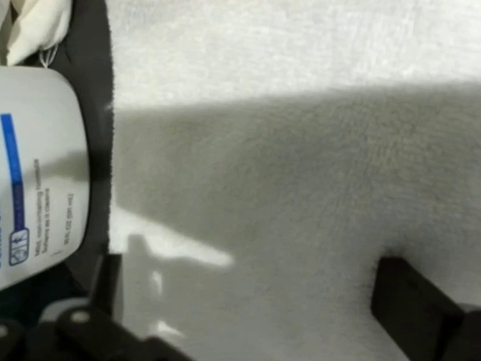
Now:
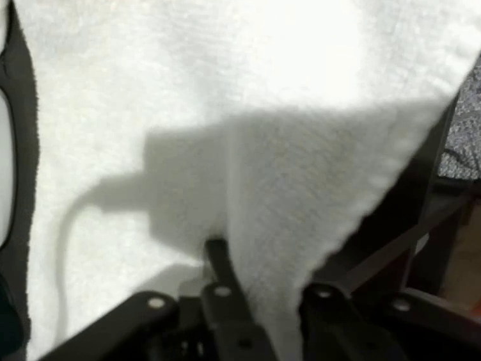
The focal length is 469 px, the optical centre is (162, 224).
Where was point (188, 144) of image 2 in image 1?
[335, 115]
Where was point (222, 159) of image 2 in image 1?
[382, 126]
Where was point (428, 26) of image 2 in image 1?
out of view
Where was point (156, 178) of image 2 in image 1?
[293, 156]
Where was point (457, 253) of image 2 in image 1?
hidden
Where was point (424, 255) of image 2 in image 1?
hidden
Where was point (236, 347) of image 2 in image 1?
on the gripper
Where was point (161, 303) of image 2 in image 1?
on the gripper
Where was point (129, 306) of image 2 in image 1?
on the gripper
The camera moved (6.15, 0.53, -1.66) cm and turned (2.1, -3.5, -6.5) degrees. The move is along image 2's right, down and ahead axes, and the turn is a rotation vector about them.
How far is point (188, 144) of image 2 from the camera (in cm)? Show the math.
Same point in image 1: (335, 115)
Lens distortion: small
With the camera's turn undone = (335, 115) rotated by (-2.1, 3.5, 6.5) degrees = (378, 153)
Disparity in x = 378 - 188 = 190 px
Pixels from centre = 378 - 162 = 216 px
Depth = (focal length * move right - pixels from centre * move ahead) / disparity = (469 * 6.15 - 216 * (-1.66)) / 190 = (2884.35 - (-358.56)) / 190 = 3242.91 / 190 = 17.1 cm
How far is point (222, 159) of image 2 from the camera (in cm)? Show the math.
Same point in image 1: (382, 126)
Lens distortion: small
With the camera's turn undone = (382, 126) rotated by (-2.1, 3.5, 6.5) degrees = (426, 169)
Disparity in x = 426 - 222 = 204 px
Pixels from centre = 426 - 162 = 264 px
Depth = (focal length * move right - pixels from centre * move ahead) / disparity = (469 * 6.15 - 264 * (-1.66)) / 204 = (2884.35 - (-438.24)) / 204 = 3322.59 / 204 = 16.3 cm
